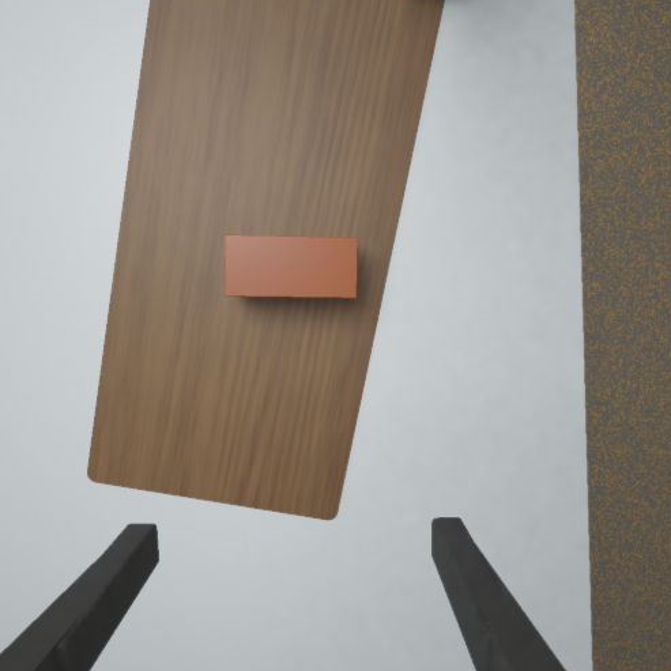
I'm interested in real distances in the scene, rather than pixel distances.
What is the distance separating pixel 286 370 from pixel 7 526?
318mm

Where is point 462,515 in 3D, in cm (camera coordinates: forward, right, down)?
(42.6, 13.1, 18.7)

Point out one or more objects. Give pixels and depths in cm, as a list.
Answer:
- block (290, 266): 34.7 cm

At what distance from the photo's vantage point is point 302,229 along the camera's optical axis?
0.39 meters

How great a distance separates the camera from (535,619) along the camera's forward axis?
0.44 metres

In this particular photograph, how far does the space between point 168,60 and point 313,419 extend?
349mm

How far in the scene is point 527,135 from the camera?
0.39 meters

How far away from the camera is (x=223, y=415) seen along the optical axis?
40.4 cm

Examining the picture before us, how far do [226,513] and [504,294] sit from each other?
1.153 feet

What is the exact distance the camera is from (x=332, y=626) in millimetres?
432

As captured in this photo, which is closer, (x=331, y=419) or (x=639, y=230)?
(x=331, y=419)

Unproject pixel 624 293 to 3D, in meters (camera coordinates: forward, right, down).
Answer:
(1.171, 0.812, -0.116)

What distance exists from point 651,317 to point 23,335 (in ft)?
4.69

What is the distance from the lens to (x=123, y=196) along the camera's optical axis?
383 millimetres

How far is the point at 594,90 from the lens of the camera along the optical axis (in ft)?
3.66

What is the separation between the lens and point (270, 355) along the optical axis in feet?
1.31
